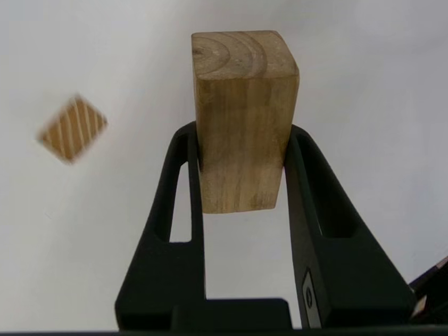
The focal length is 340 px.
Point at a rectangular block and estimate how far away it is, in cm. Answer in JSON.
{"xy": [242, 60], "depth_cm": 9.9}
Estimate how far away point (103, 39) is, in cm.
19.5
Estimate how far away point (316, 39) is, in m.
0.193
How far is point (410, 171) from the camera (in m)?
0.238
